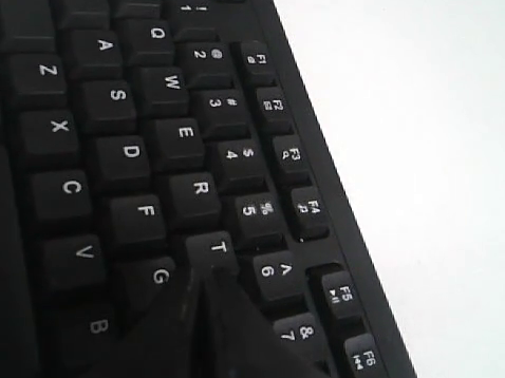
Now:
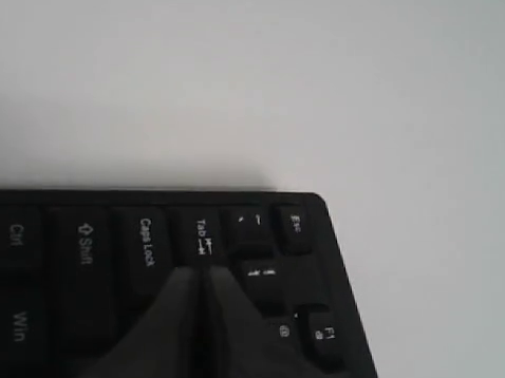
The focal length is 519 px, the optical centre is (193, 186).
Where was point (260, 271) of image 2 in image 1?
[192, 7]
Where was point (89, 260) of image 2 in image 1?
out of view
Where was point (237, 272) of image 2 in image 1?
[168, 9]
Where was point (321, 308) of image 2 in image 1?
[254, 41]
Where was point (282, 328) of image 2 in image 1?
[215, 51]
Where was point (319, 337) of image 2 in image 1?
[251, 60]
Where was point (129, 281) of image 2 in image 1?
[63, 2]
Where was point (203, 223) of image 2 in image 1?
out of view
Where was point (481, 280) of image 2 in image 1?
[426, 57]
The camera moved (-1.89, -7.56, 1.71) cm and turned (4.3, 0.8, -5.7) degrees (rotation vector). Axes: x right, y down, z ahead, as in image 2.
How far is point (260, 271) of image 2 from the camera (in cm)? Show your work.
In image 1: (192, 7)
Lens distortion: small
With the camera's turn undone = (192, 7) rotated by (-4.3, -0.8, 5.7) degrees = (200, 50)
Disparity in y = 50 - 271 = -221 px
Pixels from centre = 50 - 186 = -136 px
Depth = (focal length × move down - pixels from centre × move ahead) / disparity = (519 × (-7.56) - (-136) × 1.71) / (-221) = (-3923.64 - (-232.56)) / (-221) = -3691.08 / (-221) = 16.7 cm
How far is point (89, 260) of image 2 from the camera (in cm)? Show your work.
In image 1: out of view, so can't triangulate
Depth ≈ 14.7 cm
